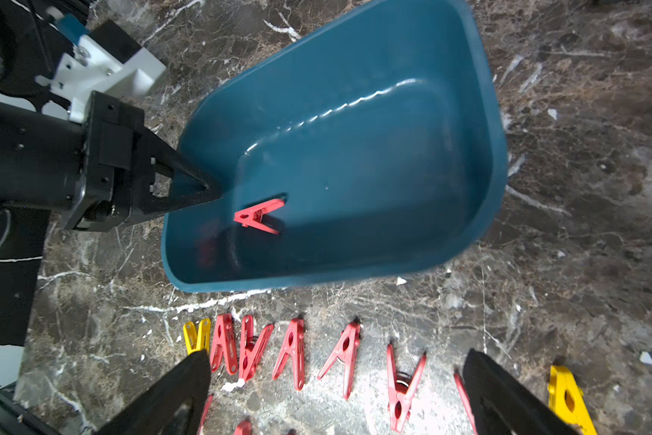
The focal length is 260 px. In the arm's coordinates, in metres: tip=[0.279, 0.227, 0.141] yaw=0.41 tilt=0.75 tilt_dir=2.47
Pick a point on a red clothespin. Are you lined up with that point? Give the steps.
Red clothespin: pixel (345, 350)
Where the gripper would land if lowered straight down: (400, 309)
Gap right in the picture ≈ -0.046 m
Gap up in the picture ≈ -0.033 m
Picture right, in the arm's axes = (cos(yaw), sin(yaw)) = (cos(0.41), sin(0.41)) = (0.917, 0.399)
Picture up, in the arm's axes = (-sin(yaw), cos(yaw)) = (-0.399, 0.917)
Move = gap right · picture right + gap up · picture up = -0.046 · (0.917, 0.399) + (-0.033) · (-0.399, 0.917) = (-0.029, -0.049) m
Goal = tip + move = (0.279, 0.227) + (-0.029, -0.049) = (0.250, 0.178) m
Length of the move = √((-0.029)² + (-0.049)²) = 0.057 m
Lined up (within 0.02 m)? 0.057 ≥ 0.02, so no
